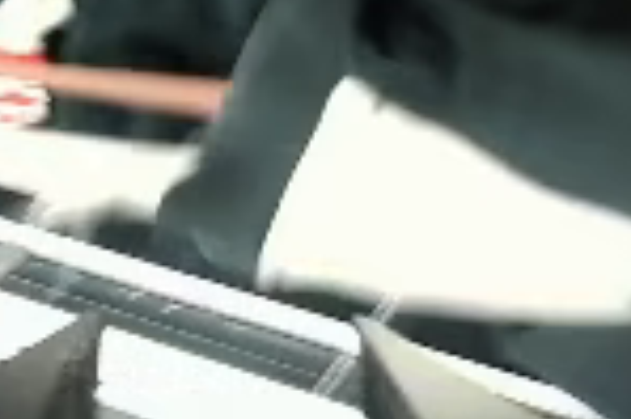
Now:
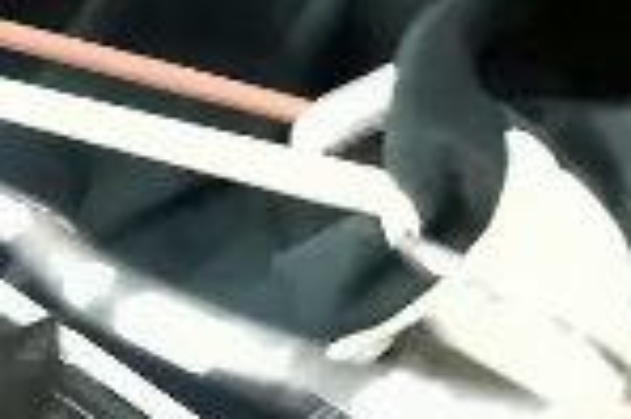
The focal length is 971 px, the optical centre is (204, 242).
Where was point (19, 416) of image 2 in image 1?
on the gripper
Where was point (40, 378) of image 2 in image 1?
on the gripper
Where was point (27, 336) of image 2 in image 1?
on the gripper
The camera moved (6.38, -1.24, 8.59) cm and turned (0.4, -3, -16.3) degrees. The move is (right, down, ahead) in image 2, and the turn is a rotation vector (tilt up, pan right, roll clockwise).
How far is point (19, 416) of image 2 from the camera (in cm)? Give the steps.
In image 1: it moves with the camera, so can't triangulate
Estimated depth: about 13.9 cm
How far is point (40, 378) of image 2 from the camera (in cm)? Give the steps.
In image 1: it moves with the camera, so can't triangulate
Estimated depth: about 14.7 cm
